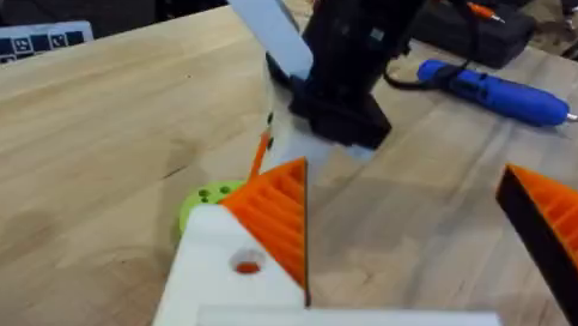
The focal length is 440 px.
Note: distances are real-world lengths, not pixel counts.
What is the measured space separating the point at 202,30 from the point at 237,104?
0.805 ft

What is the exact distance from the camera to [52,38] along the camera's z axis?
143.9cm

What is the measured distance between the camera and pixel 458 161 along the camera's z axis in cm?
50.5

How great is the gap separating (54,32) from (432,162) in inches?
54.66

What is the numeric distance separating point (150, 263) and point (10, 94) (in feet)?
1.040

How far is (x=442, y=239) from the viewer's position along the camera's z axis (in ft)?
1.318

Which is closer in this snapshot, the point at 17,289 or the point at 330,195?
the point at 17,289

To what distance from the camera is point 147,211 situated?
0.391 m

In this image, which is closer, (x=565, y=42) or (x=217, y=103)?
(x=217, y=103)

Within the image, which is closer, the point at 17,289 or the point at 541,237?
the point at 541,237

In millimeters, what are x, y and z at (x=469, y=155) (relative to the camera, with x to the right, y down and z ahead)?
(218, -9, 519)

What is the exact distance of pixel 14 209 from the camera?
37.7 centimetres

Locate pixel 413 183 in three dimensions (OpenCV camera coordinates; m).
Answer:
(0.133, 0.022, 0.462)

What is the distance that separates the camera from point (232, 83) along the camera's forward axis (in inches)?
23.47

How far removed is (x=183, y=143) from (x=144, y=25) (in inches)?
105.69

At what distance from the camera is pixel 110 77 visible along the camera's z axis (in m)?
0.572

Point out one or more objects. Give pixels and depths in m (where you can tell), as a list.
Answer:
- holder (199, 199)
- blue screwdriver (496, 94): 0.591 m

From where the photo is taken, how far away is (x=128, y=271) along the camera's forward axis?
33.9cm
